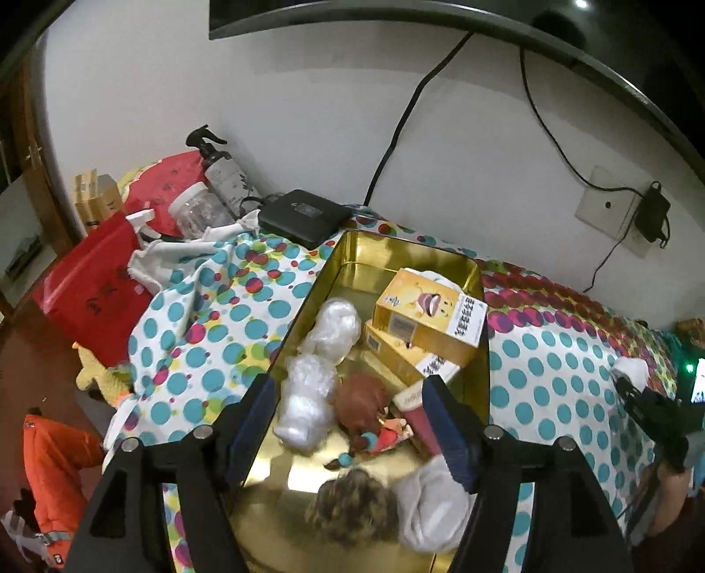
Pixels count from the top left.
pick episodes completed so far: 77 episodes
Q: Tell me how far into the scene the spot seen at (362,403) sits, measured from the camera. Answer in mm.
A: ~174mm
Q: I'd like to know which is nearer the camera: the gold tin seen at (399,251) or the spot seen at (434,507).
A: The spot seen at (434,507)
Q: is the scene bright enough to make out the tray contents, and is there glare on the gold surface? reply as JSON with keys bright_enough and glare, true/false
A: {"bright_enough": true, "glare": true}
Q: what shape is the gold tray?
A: rectangular, with raised sides
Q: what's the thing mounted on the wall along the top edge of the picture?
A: It looks like a black flat-screen TV or monitor.
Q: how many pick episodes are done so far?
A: 77 episodes
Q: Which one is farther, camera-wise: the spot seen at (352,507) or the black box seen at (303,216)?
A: The black box
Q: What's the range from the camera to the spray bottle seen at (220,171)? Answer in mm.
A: ~358mm
